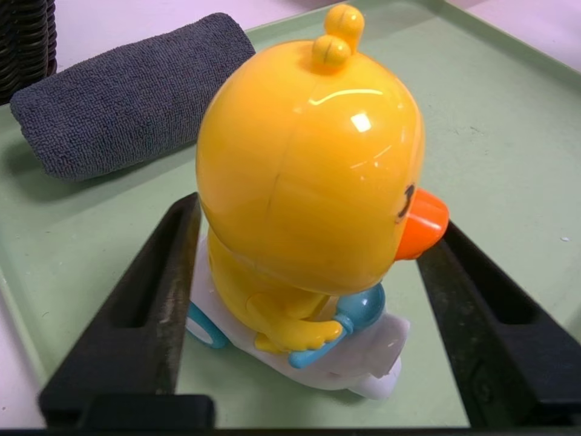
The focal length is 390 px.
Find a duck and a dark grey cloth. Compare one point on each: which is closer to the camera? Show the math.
Duck: pixel (321, 212), depth ≈ 7.8 cm
Dark grey cloth: pixel (106, 115), depth ≈ 17.2 cm
Comparison: 7.8 < 17.2
Closer to the camera: duck
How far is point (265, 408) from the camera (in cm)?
14.4
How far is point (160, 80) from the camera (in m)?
0.185
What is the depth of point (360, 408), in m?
0.147
